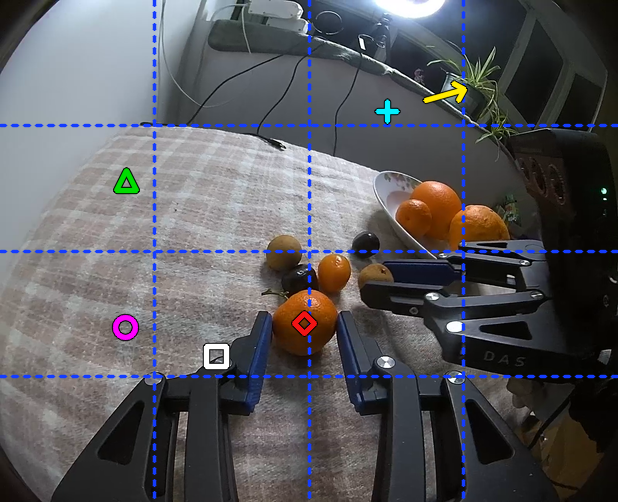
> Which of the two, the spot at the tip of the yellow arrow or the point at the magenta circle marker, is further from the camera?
the spot at the tip of the yellow arrow
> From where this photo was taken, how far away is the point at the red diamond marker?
4.4 inches
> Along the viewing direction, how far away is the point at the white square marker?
4.5 inches
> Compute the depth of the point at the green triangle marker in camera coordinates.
6.9 inches
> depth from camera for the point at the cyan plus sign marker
20.0 inches
